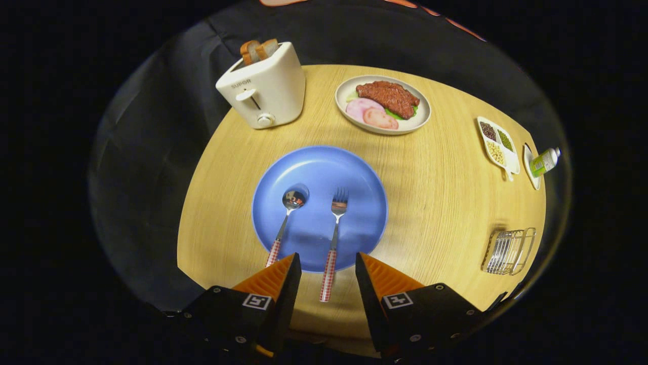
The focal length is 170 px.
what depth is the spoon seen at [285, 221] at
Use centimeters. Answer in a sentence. Measured from the camera, the spoon seen at [285, 221] is 23.9 cm away.
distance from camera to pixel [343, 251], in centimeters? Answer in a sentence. Pixel [343, 251] sits 22.8 cm from the camera.
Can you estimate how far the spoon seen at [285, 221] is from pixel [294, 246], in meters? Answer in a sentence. The estimated distance from the spoon seen at [285, 221] to pixel [294, 246] is 0.051 m.
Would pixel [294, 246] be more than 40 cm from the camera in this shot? no
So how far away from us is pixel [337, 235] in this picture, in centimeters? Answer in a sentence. The range from the camera to pixel [337, 235] is 23.7 cm.
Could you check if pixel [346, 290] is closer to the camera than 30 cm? yes
